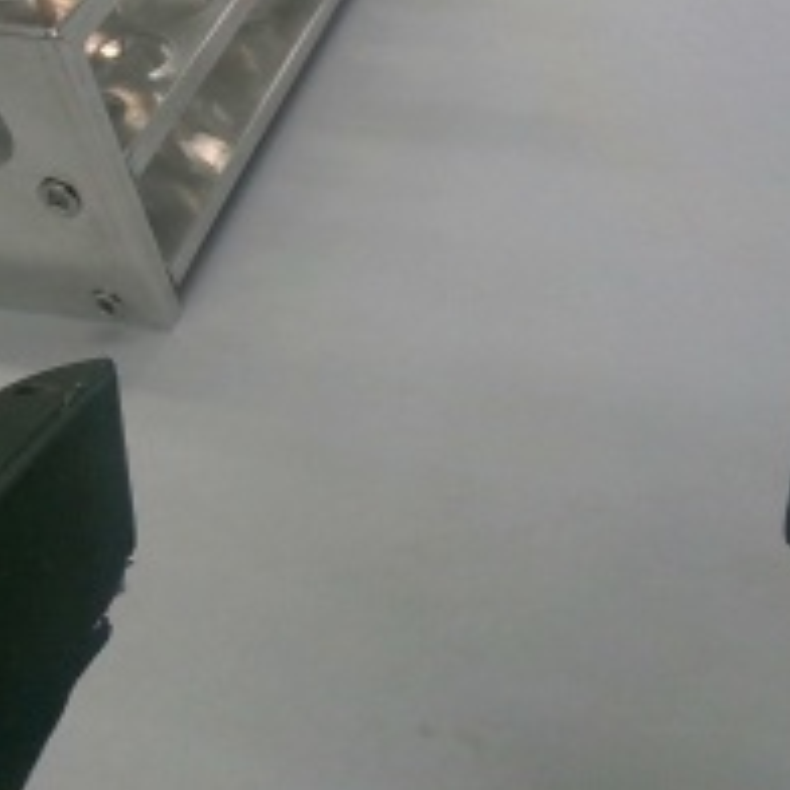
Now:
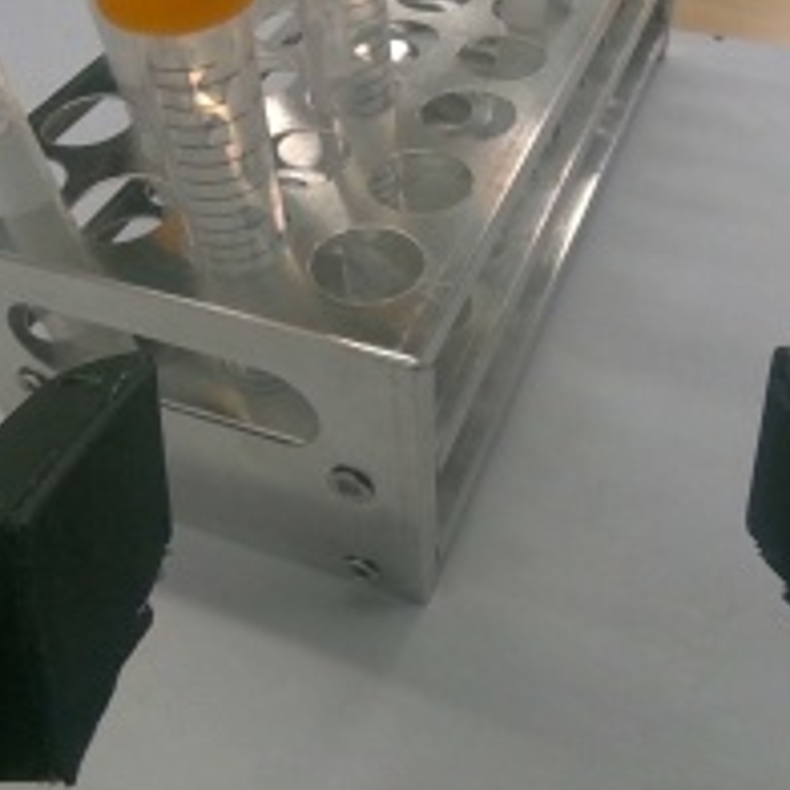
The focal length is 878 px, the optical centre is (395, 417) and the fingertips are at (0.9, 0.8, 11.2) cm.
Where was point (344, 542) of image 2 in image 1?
[82, 271]
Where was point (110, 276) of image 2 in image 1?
out of view
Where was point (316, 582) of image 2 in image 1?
[69, 328]
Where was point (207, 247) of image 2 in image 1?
out of view
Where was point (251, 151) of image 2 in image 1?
out of view
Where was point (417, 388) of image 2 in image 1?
[64, 61]
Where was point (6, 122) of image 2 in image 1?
out of view
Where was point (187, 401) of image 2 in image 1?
out of view
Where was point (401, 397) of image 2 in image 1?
[55, 74]
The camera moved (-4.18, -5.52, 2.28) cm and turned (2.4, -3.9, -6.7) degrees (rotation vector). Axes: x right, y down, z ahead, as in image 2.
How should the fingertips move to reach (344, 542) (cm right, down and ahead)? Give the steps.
Same point in image 1: (82, 271)
Lens distortion: small
With the camera's turn undone = (82, 271) rotated by (-2.4, 3.9, 6.7) degrees = (166, 280)
Parallax in y = 280 − 542 = -262 px
Pixels from centre = 280 − 417 = -137 px
Depth = (focal length × move down − pixels from centre × move ahead) / parallax = (878 × (-5.52) − (-137) × 2.28) / (-262) = (-4846.56 − (-312.36)) / (-262) = -4534.2 / (-262) = 17.3 cm
Right of the camera = (x − centre x) × depth / focal length = (344 − 395) × 17.3 / 878 = -1.0 cm
Down from the camera = (y − centre y) × depth / focal length = (542 − 417) × 17.3 / 878 = 2.5 cm
From the fingertips = (right, down, depth) − fingertips = (-1.0, 2.5, 17.3) − (0.9, 0.8, 11.2) = (-1.9, 1.7, 6.1) cm
Would the fingertips close on that exact spot? no
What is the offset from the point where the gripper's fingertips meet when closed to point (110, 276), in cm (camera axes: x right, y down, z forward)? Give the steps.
Same point in image 1: out of view, so can't triangulate
Depth ≈ 14.3 cm
Right of the camera = (x − centre x) × depth / focal length = (110 − 395) × 14.3 / 878 = -4.6 cm
Down from the camera = (y − centre y) × depth / focal length = (276 − 417) × 14.3 / 878 = -2.3 cm
From the fingertips = (right, down, depth) − fingertips = (-4.6, -2.3, 14.3) − (0.9, 0.8, 11.2) = (-5.5, -3.1, 3.1) cm
Would the fingertips close on that exact spot? no
